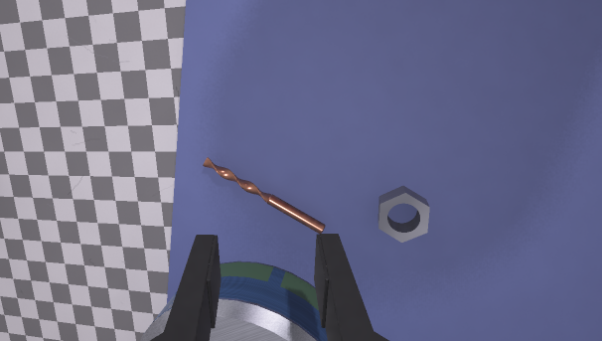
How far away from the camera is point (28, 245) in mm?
185

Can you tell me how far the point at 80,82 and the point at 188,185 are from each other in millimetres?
63

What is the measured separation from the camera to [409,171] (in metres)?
0.15

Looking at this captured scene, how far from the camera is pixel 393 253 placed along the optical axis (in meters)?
0.16

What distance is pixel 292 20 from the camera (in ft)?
0.45

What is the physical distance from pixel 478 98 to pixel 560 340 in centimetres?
9.3

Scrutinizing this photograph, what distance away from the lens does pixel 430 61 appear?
0.444 ft

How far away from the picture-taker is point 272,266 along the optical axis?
0.521 ft

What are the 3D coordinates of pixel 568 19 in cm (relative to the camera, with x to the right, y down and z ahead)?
(7.9, -4.5, 12.7)

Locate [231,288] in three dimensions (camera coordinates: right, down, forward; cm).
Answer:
(-2.5, 4.2, 14.2)

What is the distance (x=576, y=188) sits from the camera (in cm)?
14.0

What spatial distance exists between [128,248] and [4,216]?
0.225 feet

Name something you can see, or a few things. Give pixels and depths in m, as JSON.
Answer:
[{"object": "nut", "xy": [403, 228], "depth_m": 0.147}, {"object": "can", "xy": [262, 335], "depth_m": 0.132}]

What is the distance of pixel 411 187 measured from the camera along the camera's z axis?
0.485ft
